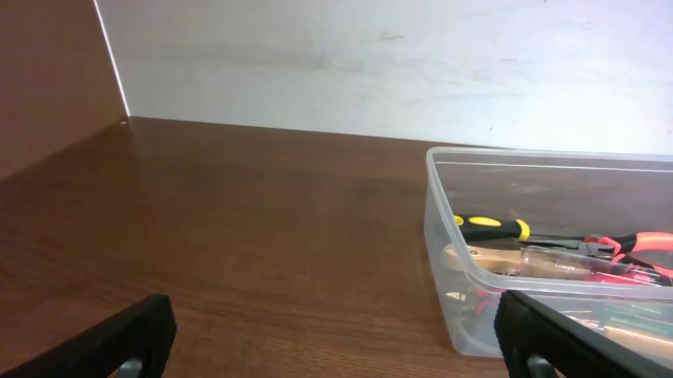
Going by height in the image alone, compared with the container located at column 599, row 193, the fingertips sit lower.
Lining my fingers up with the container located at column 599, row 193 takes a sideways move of 0.300 metres to the right.
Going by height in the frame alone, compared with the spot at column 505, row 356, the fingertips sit higher.
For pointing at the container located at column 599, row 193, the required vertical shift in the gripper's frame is down.
